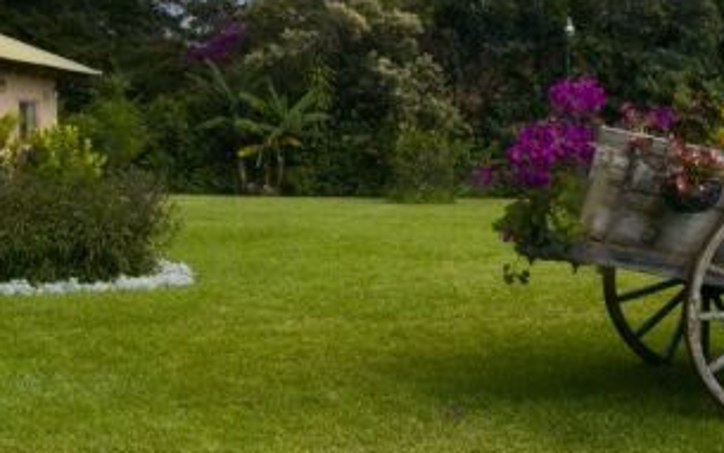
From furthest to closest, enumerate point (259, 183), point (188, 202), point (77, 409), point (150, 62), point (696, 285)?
1. point (150, 62)
2. point (259, 183)
3. point (188, 202)
4. point (77, 409)
5. point (696, 285)

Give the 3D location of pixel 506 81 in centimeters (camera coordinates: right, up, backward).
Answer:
(359, 359, -2885)

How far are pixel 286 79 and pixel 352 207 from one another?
7875 mm

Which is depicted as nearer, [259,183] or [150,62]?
[259,183]

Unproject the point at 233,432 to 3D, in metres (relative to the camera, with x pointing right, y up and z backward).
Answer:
(-0.61, -0.99, -5.62)

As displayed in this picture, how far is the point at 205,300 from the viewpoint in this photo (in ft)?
31.9

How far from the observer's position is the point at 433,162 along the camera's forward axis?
23.3 m

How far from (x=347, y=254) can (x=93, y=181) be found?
9.41 ft

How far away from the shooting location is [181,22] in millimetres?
37354

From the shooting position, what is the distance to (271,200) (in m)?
23.8

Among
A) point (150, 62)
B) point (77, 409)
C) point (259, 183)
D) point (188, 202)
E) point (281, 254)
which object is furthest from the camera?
point (150, 62)

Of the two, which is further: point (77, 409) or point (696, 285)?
point (77, 409)

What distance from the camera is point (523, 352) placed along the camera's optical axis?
7.47 meters

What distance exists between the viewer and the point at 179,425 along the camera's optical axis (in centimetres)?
575

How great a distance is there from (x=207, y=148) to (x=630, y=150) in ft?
76.4

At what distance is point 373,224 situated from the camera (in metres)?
16.7

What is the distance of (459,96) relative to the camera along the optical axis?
28476 mm

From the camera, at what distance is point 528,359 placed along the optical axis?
723 cm

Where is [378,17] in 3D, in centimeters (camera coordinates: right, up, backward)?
(41, 488, -2749)

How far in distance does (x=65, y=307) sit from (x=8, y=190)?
1923 mm

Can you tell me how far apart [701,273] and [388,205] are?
17.0m

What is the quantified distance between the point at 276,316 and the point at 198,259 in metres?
3.82

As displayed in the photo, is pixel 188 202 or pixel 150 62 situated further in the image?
pixel 150 62
